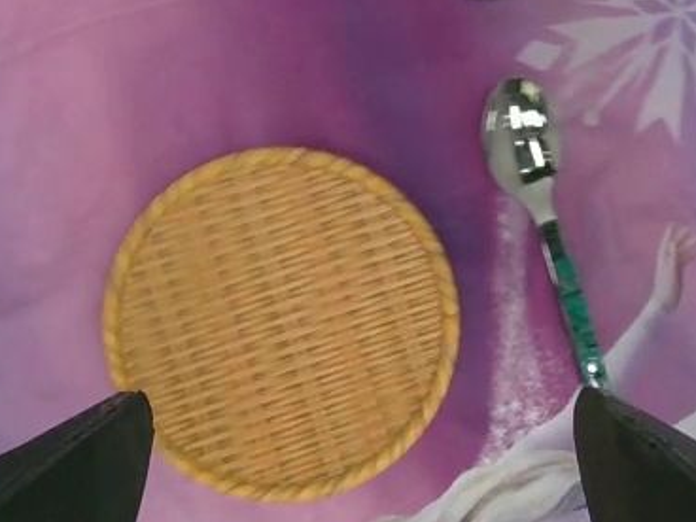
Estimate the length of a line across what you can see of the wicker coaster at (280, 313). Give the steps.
True span ≈ 17.6 cm
Opposite edges: (184, 179), (384, 466)
Apparent span = √((384 - 184)² + (466 - 179)²) = 350 px
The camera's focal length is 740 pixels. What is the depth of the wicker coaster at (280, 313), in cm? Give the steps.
Distance from the camera = focal length × true span / apparent span = 740 × 17.6 / 350 = 37.2 cm
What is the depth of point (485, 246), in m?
0.395
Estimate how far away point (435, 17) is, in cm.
39.5
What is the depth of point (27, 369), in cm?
38.2
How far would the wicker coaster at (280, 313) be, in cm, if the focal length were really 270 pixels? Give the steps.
Distance from the camera = focal length × true span / apparent span = 270 × 17.6 / 350 = 13.6 cm
